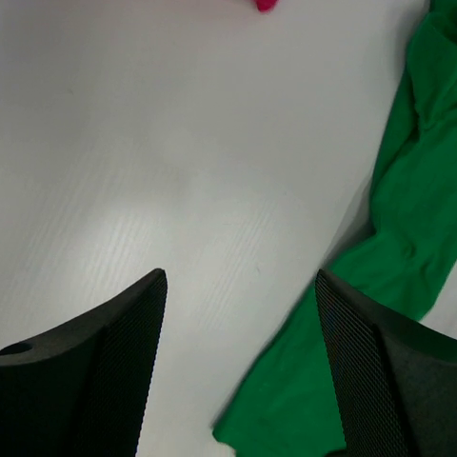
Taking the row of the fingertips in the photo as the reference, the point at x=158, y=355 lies below it.
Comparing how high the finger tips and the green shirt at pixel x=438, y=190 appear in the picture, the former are lower.
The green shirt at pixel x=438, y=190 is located 32 centimetres from the end effector's fingertips.
